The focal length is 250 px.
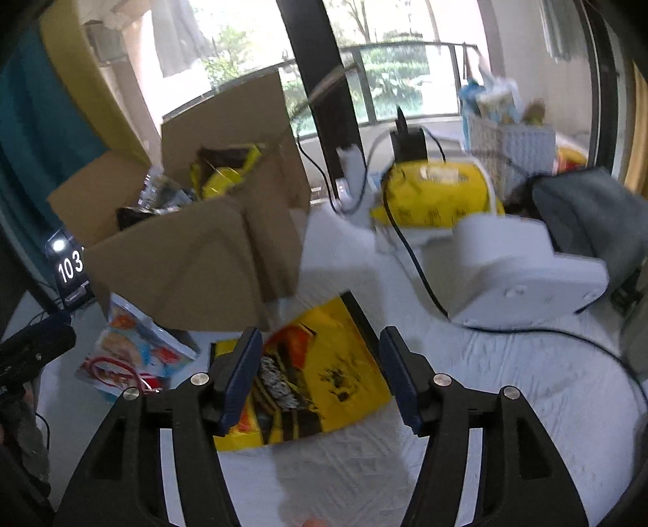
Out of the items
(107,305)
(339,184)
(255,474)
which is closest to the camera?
(255,474)

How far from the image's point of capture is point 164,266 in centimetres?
18.9

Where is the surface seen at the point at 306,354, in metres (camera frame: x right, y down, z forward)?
(-0.011, 0.070, 0.186)

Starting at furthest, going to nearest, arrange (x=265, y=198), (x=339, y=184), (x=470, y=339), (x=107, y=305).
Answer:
1. (x=339, y=184)
2. (x=107, y=305)
3. (x=265, y=198)
4. (x=470, y=339)

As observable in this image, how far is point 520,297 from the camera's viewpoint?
9.3 centimetres

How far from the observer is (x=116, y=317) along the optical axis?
193 millimetres

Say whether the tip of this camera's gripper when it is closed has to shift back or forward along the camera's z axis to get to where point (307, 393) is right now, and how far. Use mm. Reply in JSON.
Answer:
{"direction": "forward", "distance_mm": 33}

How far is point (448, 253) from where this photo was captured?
0.747 ft

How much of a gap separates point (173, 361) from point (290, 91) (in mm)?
1773

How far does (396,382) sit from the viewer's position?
0.085 m

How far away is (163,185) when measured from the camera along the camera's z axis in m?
0.305

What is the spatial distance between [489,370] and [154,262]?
0.941 ft

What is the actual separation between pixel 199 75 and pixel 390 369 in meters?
2.052

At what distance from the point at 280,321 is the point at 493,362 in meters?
0.188

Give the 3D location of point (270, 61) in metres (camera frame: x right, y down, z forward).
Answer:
(-0.338, -1.385, 1.252)

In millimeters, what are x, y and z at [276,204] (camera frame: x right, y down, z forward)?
(-41, -57, 227)

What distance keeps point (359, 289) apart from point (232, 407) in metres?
0.177

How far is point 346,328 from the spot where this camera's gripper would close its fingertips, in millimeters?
74

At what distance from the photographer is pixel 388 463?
116mm

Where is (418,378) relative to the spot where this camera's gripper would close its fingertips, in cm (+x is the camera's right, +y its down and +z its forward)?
(3.3, 0.3, -5.4)

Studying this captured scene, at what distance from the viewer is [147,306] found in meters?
0.213

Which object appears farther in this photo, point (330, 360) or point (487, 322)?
point (330, 360)

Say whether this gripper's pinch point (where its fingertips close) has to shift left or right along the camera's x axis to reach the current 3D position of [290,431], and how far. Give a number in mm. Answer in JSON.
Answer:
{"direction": "left", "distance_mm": 22}

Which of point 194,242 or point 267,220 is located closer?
point 194,242

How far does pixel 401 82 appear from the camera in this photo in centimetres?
137.2

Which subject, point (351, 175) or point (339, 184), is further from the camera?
point (339, 184)

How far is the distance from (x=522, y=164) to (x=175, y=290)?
1.226 feet
